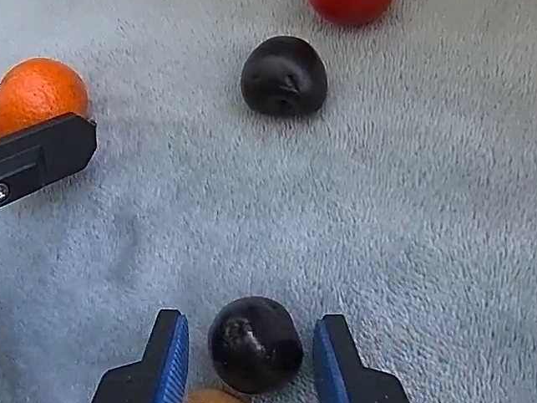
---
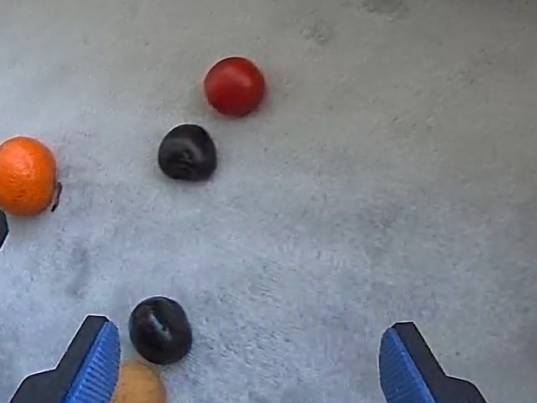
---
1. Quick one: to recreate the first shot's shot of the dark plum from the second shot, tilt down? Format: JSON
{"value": "no"}
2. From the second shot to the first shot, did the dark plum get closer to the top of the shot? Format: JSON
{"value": "no"}
